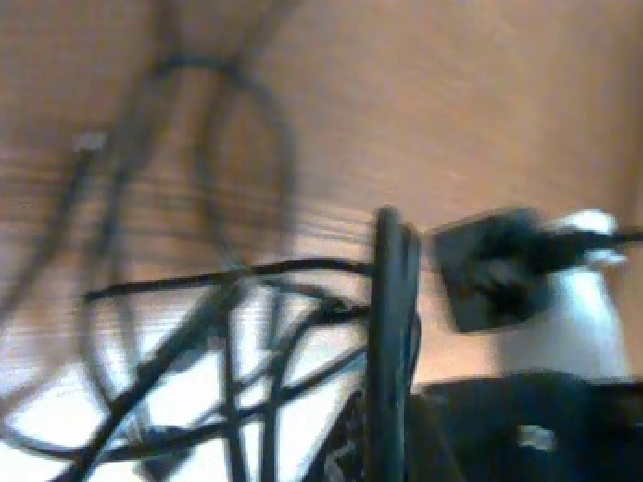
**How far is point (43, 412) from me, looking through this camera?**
0.222 meters

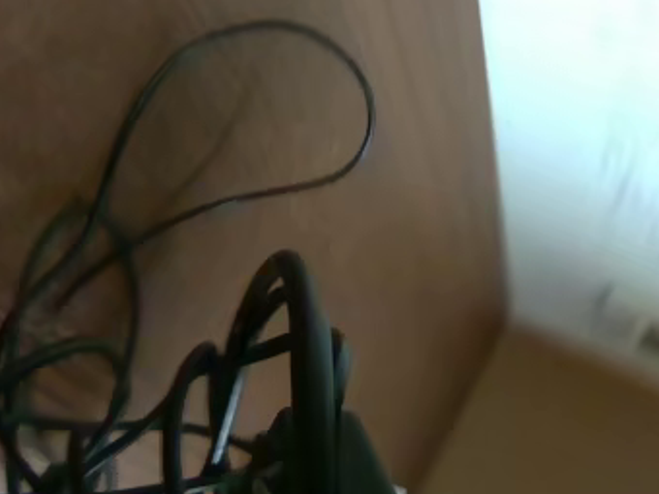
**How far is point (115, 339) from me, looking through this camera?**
0.308 meters

